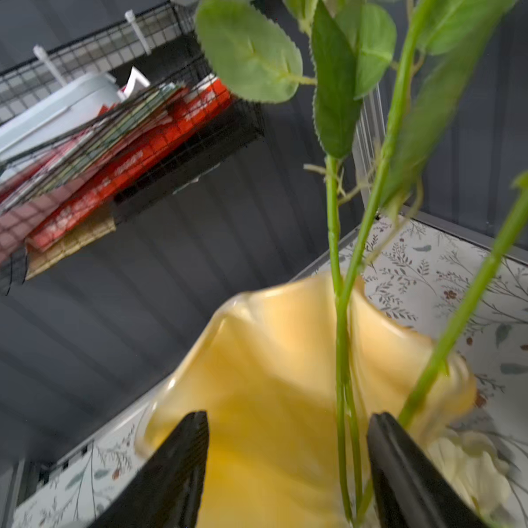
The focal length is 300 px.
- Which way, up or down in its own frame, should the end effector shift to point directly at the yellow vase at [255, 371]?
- It's down in the gripper's frame.
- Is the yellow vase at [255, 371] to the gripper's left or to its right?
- Hmm, left.
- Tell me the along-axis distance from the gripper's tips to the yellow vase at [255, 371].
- 65 mm in the pointing direction.
